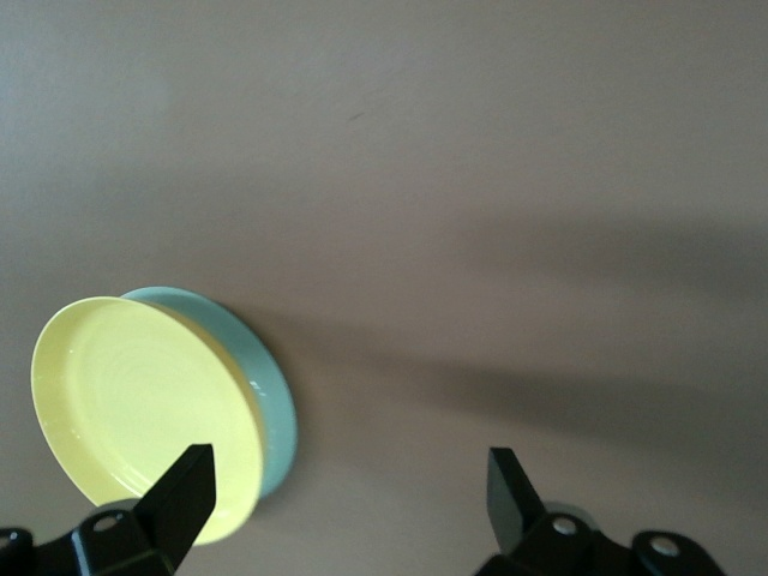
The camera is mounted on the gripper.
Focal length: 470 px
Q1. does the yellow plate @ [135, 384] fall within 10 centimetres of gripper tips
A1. No.

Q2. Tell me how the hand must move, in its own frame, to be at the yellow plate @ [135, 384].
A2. Left 16.1 centimetres, then down 2.3 centimetres, then forward 15.3 centimetres.

